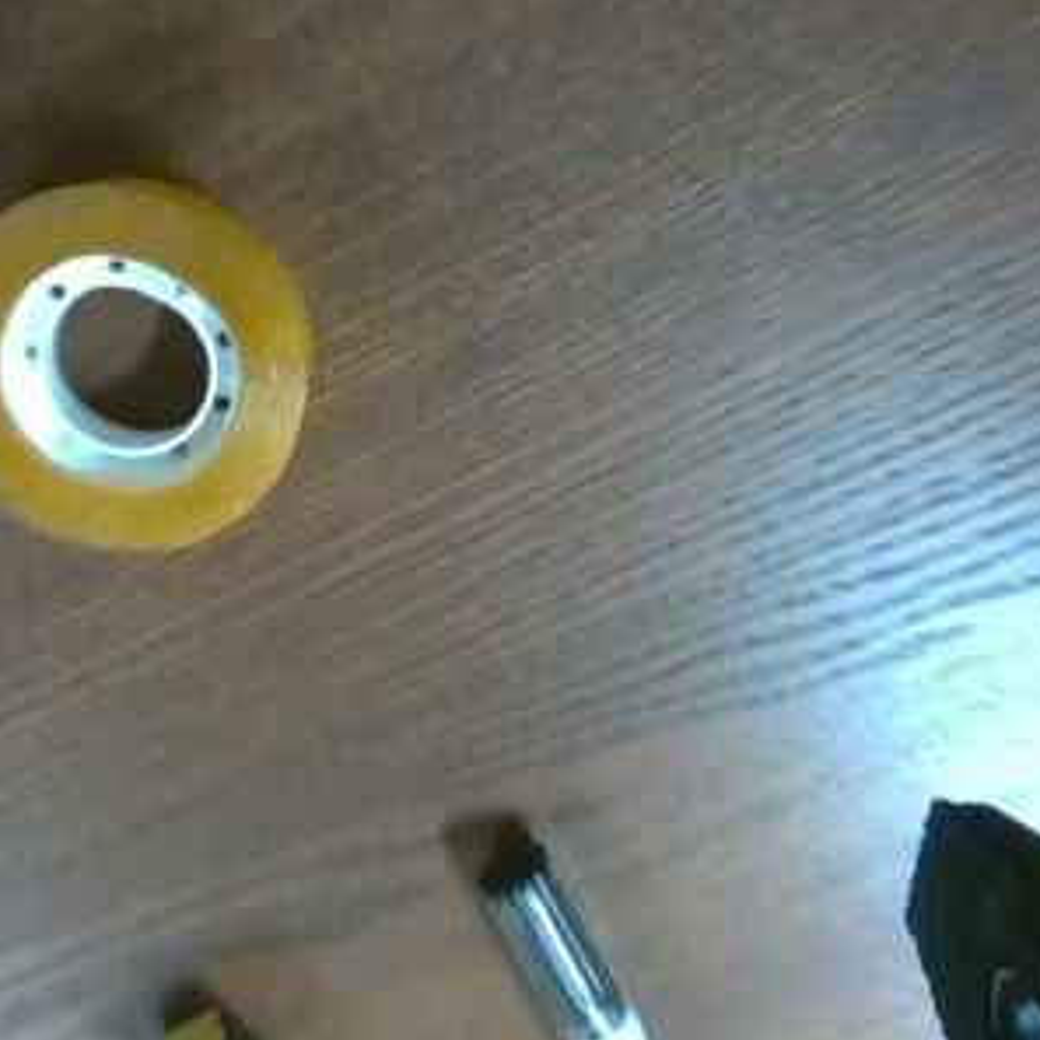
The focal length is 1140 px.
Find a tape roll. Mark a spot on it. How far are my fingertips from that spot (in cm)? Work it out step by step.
Where the fingertips would meet: pixel (432, 858), depth: about 9.5 cm
Tape roll: pixel (120, 484), depth: about 17.4 cm
Ahead = object depth - fingertip depth = 17.4 - 9.5 = 7.9 cm
Right of the fingertips: about -4.8 cm
Down from the fingertips: about -2.8 cm
Straight-line distance = sqrt(ahead^2 + right^2 + down^2) = sqrt(7.9^2 + (-4.8)^2 + (-2.8)^2) = 9.7 cm
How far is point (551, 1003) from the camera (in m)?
0.214
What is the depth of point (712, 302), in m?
0.190
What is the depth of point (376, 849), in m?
0.216
